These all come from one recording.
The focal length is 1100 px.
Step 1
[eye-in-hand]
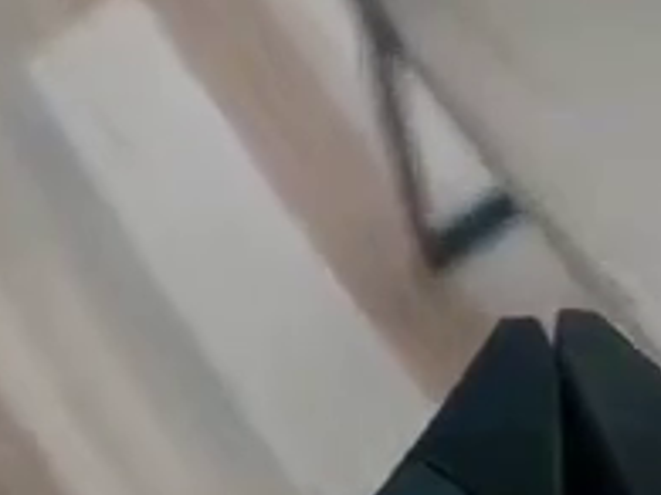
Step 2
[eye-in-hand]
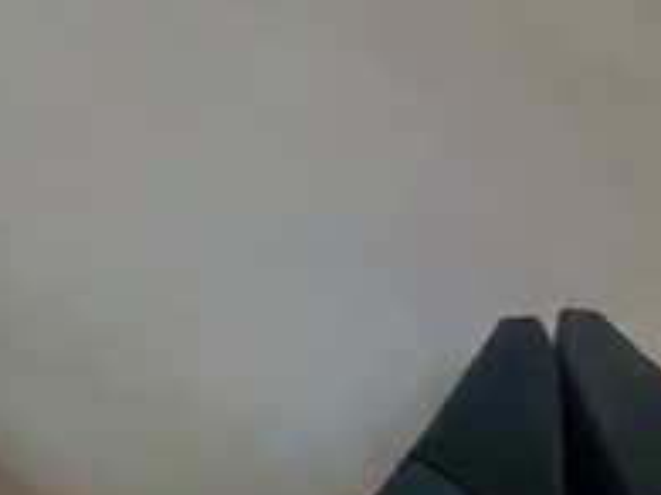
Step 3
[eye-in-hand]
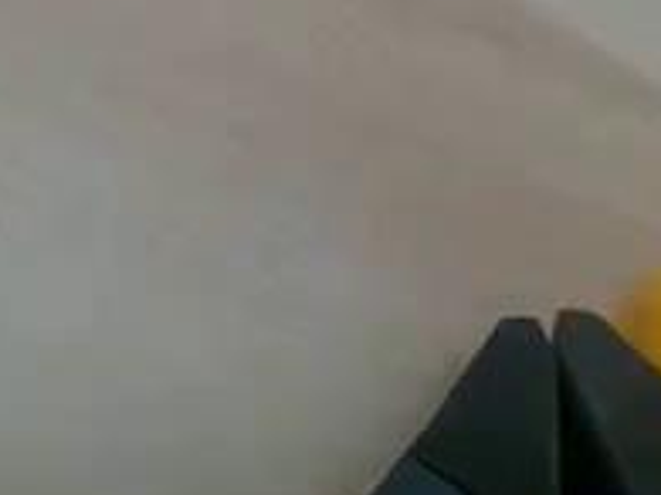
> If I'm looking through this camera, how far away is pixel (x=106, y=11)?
I'd estimate 11.4 cm.
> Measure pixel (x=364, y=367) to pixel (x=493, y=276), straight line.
That's roughly 2.1 cm.
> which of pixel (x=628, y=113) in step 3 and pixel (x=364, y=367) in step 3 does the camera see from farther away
Pixel (x=628, y=113) in step 3, by depth.
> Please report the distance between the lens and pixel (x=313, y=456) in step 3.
Close to 10.1 cm.
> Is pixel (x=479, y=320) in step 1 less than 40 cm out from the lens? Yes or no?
Yes.
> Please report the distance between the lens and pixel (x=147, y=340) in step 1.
33.0 cm, roughly.
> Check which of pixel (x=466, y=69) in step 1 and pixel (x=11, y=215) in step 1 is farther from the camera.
My answer is pixel (x=11, y=215) in step 1.
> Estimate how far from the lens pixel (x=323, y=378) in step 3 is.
10.3 cm from the camera.
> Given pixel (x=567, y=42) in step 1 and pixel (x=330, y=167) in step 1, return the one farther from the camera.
Pixel (x=330, y=167) in step 1 is more distant.
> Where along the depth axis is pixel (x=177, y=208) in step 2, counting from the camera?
That's 12.1 cm.
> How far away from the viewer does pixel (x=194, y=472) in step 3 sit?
It's 9.8 cm away.
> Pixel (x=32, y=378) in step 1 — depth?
Looks like 33.3 cm.
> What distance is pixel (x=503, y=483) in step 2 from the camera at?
7.1 cm, roughly.
